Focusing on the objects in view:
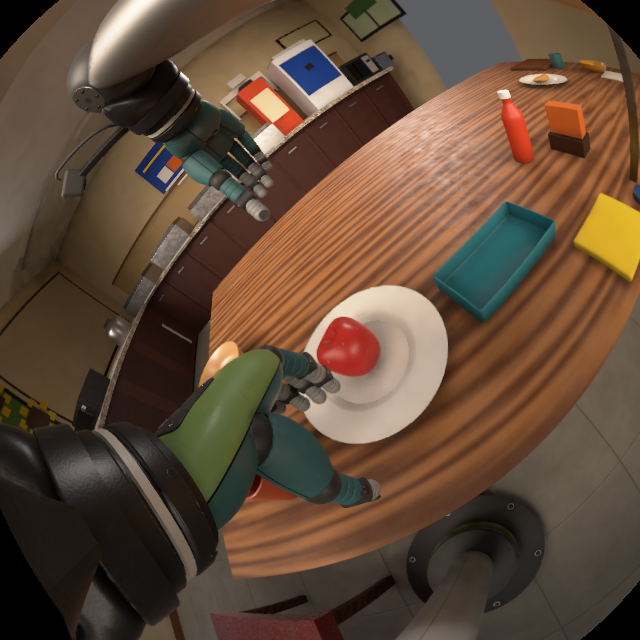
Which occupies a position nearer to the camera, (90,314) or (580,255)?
(580,255)

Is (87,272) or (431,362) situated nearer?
(431,362)

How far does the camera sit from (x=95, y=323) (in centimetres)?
284.6

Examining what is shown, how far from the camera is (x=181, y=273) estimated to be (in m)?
2.83

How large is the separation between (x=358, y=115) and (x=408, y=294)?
10.503 feet

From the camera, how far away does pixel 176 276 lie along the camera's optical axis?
2.83 meters

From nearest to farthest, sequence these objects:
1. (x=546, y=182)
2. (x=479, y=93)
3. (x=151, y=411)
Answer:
(x=546, y=182) → (x=479, y=93) → (x=151, y=411)

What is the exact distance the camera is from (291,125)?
2.26 metres

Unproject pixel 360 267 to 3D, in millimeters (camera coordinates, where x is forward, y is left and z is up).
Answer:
(549, -92, 119)

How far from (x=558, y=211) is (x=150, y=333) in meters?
3.38

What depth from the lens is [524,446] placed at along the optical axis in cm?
19.1

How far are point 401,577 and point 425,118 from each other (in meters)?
2.01

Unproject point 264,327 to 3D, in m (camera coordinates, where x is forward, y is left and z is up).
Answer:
(0.684, 0.155, -0.021)

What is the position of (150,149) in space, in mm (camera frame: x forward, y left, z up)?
(2436, 2486, 2501)

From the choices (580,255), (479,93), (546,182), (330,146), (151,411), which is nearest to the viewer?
(580,255)

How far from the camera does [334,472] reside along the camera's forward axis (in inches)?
4.23

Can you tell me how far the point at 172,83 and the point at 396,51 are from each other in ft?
13.69

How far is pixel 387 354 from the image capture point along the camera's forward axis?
0.38 metres

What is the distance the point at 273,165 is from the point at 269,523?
3078 millimetres

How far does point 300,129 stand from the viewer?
7.615ft

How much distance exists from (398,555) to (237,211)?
3295mm

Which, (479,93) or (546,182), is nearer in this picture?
(546,182)

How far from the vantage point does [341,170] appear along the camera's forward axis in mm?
1004
